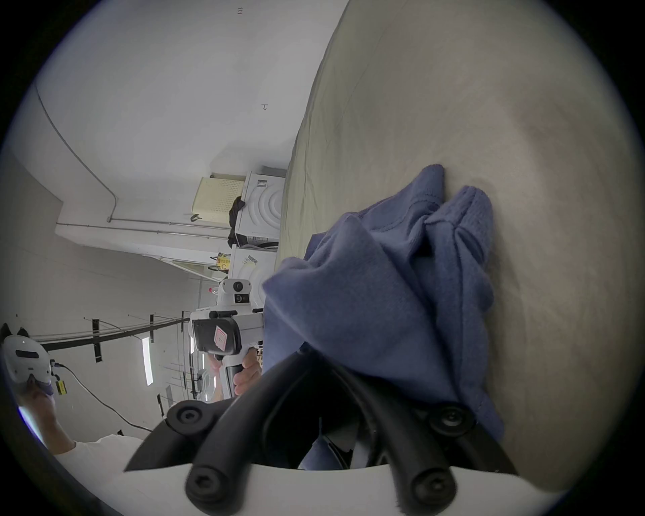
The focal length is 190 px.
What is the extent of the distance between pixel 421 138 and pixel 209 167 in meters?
2.00

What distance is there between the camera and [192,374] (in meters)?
5.11

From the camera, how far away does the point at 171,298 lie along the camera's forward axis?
5.38 metres

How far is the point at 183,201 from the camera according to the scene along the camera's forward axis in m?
2.02

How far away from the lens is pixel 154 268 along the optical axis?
15.874 ft

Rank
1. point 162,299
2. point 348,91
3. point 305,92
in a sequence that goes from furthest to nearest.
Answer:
point 162,299, point 305,92, point 348,91

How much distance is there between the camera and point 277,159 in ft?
4.82

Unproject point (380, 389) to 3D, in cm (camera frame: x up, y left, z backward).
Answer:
(-5.0, -2.2, -6.0)

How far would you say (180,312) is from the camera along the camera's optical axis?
5653mm

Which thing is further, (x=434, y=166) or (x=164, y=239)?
(x=164, y=239)

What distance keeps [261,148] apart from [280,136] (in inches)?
8.25

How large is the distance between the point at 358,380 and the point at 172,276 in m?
7.82

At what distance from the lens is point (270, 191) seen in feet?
4.78

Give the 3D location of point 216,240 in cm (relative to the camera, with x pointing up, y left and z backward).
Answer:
(22.1, 129.1, -208.6)

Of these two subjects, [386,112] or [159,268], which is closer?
[386,112]

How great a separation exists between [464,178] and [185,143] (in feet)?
6.17

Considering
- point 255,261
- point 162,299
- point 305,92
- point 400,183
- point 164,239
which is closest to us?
point 400,183

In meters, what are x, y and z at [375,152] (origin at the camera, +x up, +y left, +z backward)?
(0.085, -0.042, -0.135)

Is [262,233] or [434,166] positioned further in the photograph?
[262,233]

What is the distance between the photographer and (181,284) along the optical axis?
5.85 metres

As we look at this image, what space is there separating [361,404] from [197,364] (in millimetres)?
8055

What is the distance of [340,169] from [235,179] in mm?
1906

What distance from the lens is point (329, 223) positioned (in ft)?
0.76
